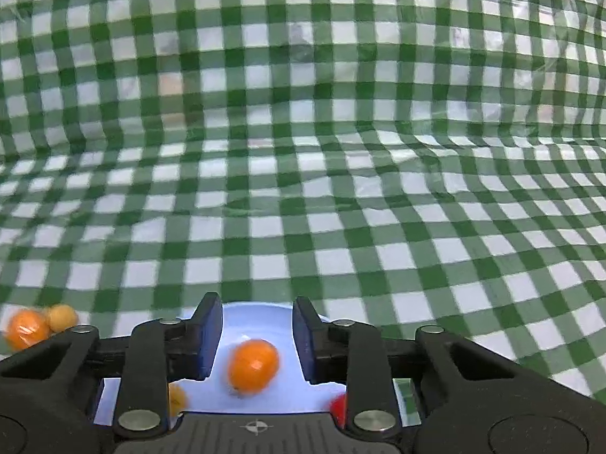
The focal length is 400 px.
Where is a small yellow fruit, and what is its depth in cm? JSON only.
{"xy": [61, 316], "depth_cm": 31.0}
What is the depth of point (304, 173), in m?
0.49
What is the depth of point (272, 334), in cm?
30.0
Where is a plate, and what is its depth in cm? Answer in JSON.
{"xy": [256, 313], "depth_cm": 30.5}
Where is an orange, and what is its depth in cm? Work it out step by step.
Pixel: (254, 366)
Endpoints: (227, 367), (279, 367)
Span in the image = 279 − 227 = 52 px
Real span ≈ 3.6 cm
Distance = focal length × real span / span in the image = 400 × 3.6 / 52 = 27.7 cm
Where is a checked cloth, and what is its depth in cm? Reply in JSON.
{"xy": [315, 152], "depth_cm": 52.0}
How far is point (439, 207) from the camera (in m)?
0.43
